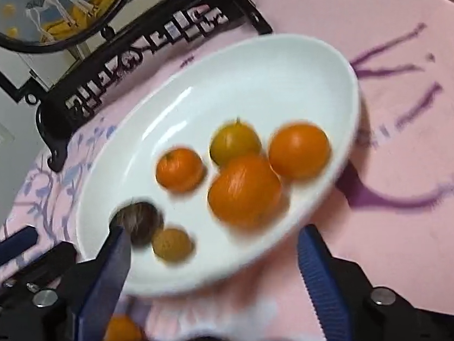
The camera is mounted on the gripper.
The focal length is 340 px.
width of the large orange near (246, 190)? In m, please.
0.040 m
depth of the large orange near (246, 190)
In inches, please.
7.0 in
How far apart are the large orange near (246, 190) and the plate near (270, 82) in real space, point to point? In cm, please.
15.0 cm
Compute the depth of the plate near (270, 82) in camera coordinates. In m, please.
0.300 m
